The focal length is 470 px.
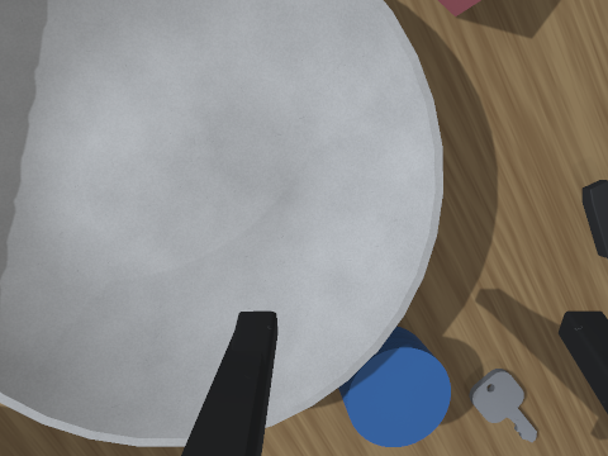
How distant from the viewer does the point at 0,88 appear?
15.8 cm

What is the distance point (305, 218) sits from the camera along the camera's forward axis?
0.187 meters

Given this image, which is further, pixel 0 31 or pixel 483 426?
pixel 483 426

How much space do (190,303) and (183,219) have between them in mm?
34

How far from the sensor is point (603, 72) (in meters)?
0.195

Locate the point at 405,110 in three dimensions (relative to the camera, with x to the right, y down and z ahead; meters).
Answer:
(0.035, -0.041, 0.160)

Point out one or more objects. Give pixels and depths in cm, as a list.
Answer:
- cylinder (398, 393): 18.2 cm
- key (502, 402): 21.2 cm
- bowl (166, 199): 17.9 cm
- plug (607, 222): 19.9 cm

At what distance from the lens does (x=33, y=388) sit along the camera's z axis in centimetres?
15.9

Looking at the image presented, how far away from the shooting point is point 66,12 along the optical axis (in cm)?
15.6

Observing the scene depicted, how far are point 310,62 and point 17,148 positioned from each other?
0.107 m

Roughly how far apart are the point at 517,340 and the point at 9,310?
20.6cm

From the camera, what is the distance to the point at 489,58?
0.619ft

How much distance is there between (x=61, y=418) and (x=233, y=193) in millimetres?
96

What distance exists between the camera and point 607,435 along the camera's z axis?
0.226 meters

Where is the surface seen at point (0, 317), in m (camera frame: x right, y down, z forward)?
(-0.102, 0.030, 0.162)

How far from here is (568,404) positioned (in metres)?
0.221
